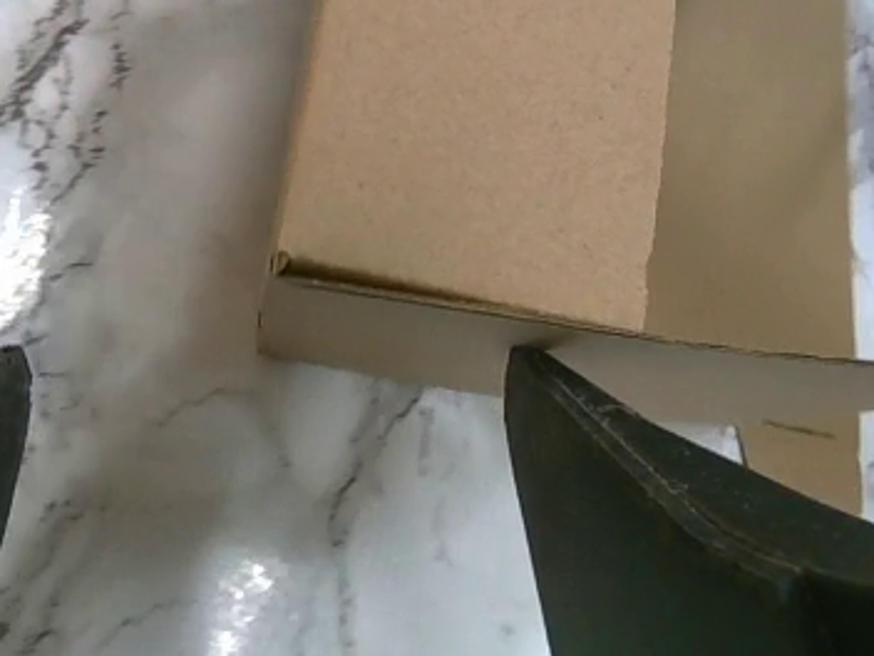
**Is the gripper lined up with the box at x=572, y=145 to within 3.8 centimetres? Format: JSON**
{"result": false}

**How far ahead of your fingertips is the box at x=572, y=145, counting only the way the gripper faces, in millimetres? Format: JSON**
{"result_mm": 13}

